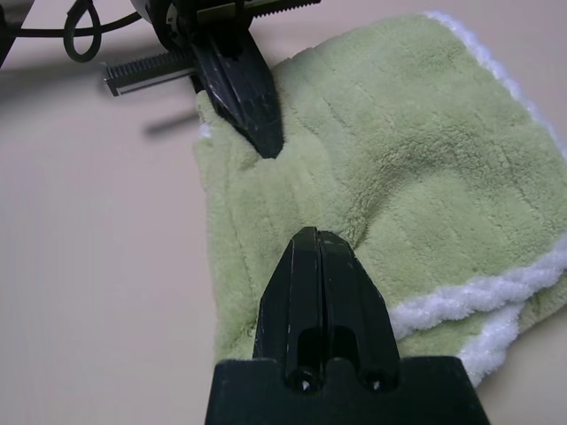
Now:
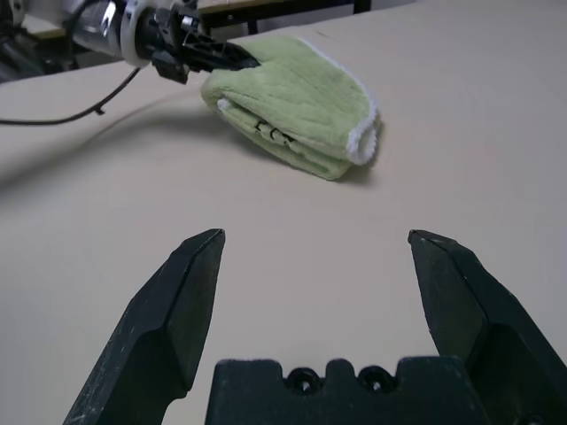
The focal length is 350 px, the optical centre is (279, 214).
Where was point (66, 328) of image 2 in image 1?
[24, 365]
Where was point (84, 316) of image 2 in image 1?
[55, 350]
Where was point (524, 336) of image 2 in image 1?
on the gripper
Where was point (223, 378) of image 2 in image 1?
on the gripper
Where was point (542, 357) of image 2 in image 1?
on the gripper
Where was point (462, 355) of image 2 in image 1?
on the gripper
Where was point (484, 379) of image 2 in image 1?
on the gripper
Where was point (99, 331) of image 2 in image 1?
[68, 395]
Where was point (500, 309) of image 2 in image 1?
on the gripper
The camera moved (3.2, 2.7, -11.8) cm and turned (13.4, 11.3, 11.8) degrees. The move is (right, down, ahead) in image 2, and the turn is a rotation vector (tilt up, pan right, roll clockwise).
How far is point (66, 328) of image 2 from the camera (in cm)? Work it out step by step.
Same point in image 1: (24, 365)
Lens distortion: small
With the camera's turn undone = (24, 365) rotated by (-13.4, -11.3, -11.8) degrees = (-104, 605)
Parallax in y = 605 - 328 = 277 px
Pixels from centre = 605 - 214 = 391 px
Depth = (focal length · move down - pixels from centre · move ahead) / parallax = (350 · 2.7 - 391 · (-11.8)) / 277 = (945 - (-4613.8)) / 277 = 5558.8 / 277 = 20.1 cm
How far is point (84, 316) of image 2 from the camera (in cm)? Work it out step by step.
Same point in image 1: (55, 350)
Lens distortion: small
With the camera's turn undone = (55, 350) rotated by (-13.4, -11.3, -11.8) degrees = (-53, 563)
Parallax in y = 563 - 316 = 247 px
Pixels from centre = 563 - 214 = 349 px
Depth = (focal length · move down - pixels from centre · move ahead) / parallax = (350 · 2.7 - 349 · (-11.8)) / 247 = (945 - (-4118.2)) / 247 = 5063.2 / 247 = 20.5 cm
